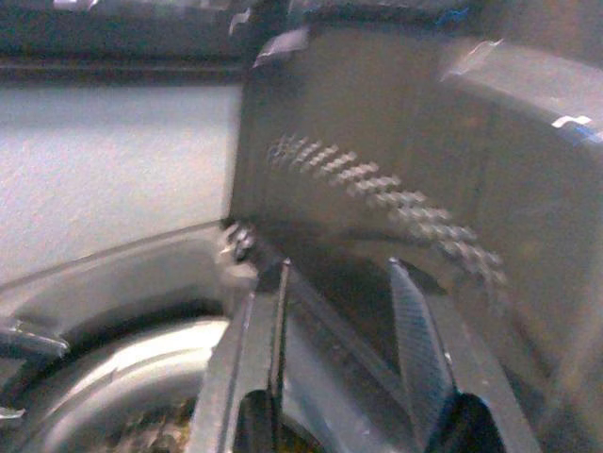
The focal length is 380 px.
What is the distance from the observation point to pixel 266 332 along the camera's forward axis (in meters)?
0.08

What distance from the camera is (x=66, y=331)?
1.355ft

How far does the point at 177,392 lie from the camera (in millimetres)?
474

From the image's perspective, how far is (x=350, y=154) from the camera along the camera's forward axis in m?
0.29

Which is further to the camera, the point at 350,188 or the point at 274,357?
the point at 350,188

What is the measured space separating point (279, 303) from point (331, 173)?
23.3 cm

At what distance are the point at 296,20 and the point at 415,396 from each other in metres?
0.31

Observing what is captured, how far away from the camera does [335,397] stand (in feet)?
1.04

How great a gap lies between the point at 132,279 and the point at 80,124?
7.05 inches

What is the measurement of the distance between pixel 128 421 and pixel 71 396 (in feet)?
0.26

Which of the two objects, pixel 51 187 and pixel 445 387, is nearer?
pixel 445 387

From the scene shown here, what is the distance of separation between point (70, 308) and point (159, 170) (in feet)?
0.58

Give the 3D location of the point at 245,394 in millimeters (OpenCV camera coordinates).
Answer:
(-10, 30, 67)

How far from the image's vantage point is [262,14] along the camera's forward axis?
1.148 feet

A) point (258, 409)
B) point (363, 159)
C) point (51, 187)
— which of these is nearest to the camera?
point (258, 409)

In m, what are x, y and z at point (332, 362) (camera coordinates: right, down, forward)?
(0.026, 0.121, 0.329)

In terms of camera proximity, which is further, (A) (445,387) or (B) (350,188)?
(B) (350,188)

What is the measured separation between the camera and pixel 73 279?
1.357 ft

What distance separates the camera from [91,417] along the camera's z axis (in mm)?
426

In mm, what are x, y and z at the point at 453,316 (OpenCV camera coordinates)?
(32, 20, 80)

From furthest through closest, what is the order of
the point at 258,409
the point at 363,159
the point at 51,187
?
the point at 51,187, the point at 363,159, the point at 258,409

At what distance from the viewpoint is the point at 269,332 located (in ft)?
0.26

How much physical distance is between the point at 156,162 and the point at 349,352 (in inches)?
11.65
